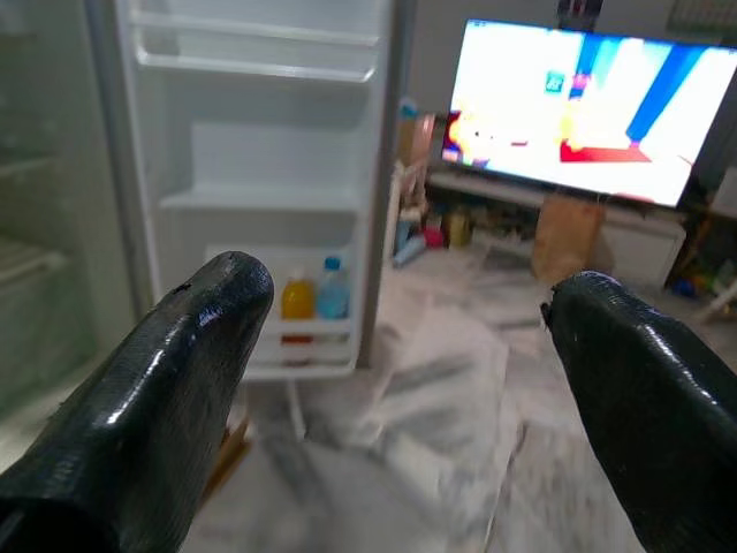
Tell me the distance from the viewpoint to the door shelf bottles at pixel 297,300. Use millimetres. The door shelf bottles at pixel 297,300 sits about 851 mm away.
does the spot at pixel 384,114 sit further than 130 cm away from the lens no
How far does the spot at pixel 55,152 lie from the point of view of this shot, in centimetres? That's 78.0 cm.
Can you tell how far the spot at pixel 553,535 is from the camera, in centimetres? It's about 94.4 cm away.
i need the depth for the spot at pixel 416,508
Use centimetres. 96.5 cm, roughly.
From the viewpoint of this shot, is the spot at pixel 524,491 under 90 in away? yes
